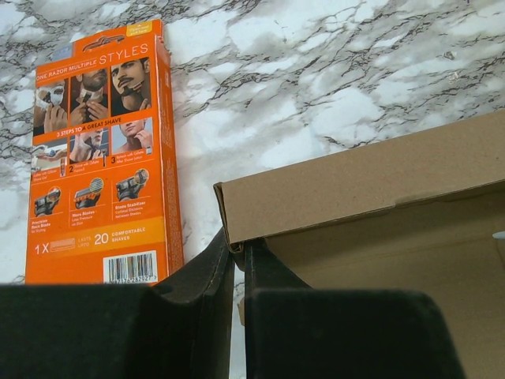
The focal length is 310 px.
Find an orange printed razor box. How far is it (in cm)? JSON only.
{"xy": [104, 220], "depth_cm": 19.1}
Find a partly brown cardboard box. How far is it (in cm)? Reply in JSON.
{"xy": [440, 177], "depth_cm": 9.9}
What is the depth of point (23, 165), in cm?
24.6
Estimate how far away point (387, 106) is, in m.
0.20
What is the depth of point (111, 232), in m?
0.19
